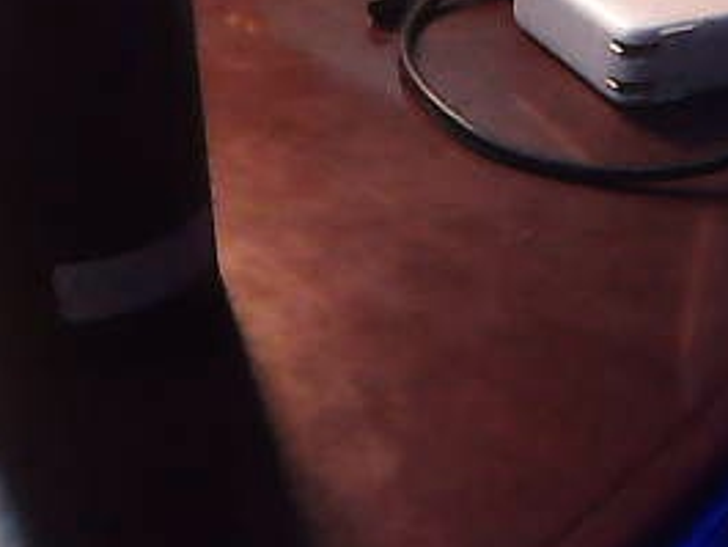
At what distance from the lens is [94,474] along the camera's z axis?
0.883 feet

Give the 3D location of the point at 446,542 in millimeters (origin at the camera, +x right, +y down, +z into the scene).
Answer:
(16, 55, 250)

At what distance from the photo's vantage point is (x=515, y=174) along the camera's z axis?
1.238 ft

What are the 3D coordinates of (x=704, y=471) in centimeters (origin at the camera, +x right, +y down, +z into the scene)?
(7.7, 4.4, 27.3)

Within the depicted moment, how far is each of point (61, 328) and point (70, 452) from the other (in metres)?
0.035

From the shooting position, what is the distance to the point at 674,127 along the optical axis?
0.402m

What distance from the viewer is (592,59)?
1.377 feet

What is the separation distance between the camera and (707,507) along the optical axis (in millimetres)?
271

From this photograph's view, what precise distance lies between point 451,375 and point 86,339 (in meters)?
0.085

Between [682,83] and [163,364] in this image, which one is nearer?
[163,364]

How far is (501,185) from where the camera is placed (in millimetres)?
371

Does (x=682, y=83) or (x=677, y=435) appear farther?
(x=682, y=83)

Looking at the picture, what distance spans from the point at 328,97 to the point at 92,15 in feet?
0.534

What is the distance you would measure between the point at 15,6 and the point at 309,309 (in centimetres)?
10.1

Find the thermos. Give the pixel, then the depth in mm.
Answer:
(26, 26), 257 mm

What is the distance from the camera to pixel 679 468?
0.890 feet

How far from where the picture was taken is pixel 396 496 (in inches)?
10.31
